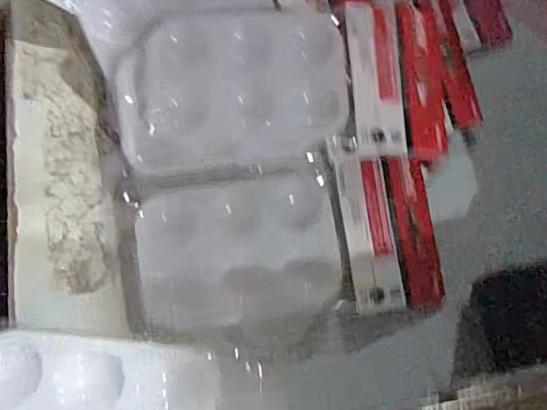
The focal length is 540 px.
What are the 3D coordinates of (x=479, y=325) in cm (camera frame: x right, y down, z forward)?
(12.8, 7.5, 33.4)

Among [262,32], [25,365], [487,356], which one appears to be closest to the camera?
[25,365]

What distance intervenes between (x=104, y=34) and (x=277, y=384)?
0.830ft

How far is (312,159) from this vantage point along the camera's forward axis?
1.143ft

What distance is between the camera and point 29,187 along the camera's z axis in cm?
38.4

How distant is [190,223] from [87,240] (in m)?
0.08

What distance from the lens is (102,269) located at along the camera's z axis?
36.4cm

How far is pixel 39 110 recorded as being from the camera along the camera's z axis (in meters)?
0.40

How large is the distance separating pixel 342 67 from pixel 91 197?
0.629 ft

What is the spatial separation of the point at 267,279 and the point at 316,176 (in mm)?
72

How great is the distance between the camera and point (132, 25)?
363mm

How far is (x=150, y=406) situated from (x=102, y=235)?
0.469 ft

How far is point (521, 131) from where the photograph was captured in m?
0.39

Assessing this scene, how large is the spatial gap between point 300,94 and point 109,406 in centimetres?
20.9

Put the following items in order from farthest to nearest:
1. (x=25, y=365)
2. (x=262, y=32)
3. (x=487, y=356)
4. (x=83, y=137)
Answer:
1. (x=83, y=137)
2. (x=262, y=32)
3. (x=487, y=356)
4. (x=25, y=365)

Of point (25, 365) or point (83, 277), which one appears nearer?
point (25, 365)

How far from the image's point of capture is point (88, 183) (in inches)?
15.07

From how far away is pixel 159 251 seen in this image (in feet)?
1.12

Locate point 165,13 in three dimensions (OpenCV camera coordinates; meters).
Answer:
(-0.071, -0.127, 0.362)

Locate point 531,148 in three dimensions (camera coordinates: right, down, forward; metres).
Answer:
(0.183, -0.040, 0.382)

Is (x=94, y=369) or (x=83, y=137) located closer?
(x=94, y=369)

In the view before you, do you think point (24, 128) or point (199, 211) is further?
point (24, 128)

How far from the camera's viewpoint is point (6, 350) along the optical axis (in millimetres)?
271
